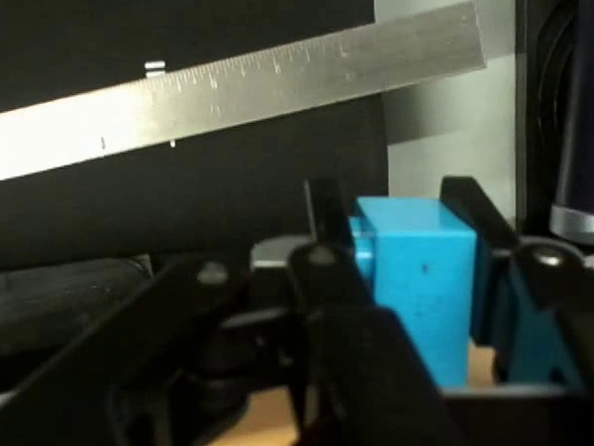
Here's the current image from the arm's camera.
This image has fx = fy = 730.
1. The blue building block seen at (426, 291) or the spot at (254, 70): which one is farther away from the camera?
The spot at (254, 70)
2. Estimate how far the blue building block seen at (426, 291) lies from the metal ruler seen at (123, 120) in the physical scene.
About 18.6 centimeters
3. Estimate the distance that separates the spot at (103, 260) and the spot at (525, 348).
About 22.1 centimeters
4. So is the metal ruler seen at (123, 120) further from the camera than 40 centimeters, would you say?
No
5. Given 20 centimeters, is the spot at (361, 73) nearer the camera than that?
No
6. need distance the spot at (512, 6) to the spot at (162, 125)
About 15.4 centimeters
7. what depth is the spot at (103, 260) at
About 30.8 centimeters
